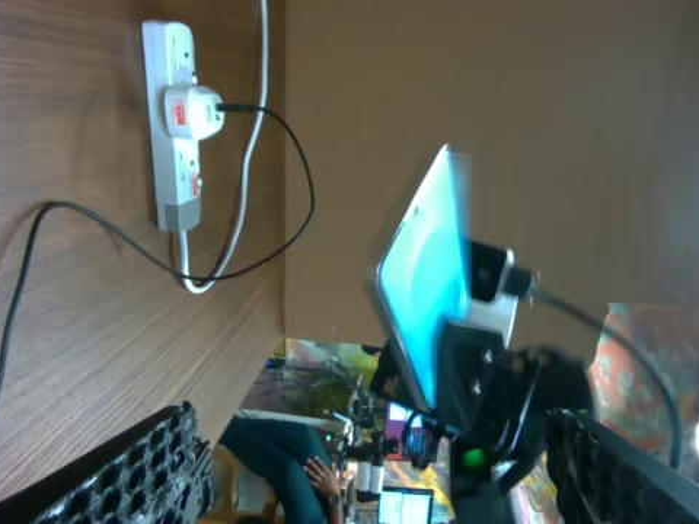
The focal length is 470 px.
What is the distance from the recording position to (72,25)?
36.4 cm

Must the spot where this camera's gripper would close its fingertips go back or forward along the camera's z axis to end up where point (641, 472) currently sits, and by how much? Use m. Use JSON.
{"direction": "back", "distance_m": 0.027}

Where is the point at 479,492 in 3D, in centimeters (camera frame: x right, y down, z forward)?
(10.2, 18.0, 35.9)

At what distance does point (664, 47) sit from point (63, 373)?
91.2cm

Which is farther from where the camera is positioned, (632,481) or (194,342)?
(194,342)

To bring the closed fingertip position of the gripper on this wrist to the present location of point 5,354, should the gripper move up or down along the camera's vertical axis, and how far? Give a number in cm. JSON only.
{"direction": "down", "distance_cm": 3.0}

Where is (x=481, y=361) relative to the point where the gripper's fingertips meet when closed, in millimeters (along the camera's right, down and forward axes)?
(73, 25, 179)

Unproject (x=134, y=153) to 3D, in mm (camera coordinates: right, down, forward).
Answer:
(-201, -102, 455)

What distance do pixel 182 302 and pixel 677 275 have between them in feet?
2.823

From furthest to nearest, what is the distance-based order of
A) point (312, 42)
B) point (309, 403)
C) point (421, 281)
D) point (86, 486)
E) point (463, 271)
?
point (309, 403) → point (312, 42) → point (463, 271) → point (421, 281) → point (86, 486)

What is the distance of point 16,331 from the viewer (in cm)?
34.9

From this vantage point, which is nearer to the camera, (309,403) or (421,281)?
(421,281)

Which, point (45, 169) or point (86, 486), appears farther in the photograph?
point (45, 169)

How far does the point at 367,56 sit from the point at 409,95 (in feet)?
0.316

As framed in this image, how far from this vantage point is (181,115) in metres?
0.448

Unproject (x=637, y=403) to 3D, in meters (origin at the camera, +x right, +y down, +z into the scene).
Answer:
(1.639, 0.811, 2.571)

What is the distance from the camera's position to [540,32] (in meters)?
0.741

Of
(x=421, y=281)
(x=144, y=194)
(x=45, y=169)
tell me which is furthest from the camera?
(x=144, y=194)

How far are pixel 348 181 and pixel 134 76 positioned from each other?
48.5 centimetres

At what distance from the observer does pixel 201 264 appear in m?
0.616

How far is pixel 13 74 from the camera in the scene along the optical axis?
0.322 metres

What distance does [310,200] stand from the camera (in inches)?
35.95

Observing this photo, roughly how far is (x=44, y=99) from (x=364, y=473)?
77.03 inches

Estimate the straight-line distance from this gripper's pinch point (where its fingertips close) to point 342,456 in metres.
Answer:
2.089

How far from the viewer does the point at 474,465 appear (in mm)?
361

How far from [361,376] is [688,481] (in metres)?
2.646

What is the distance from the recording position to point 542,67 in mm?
759
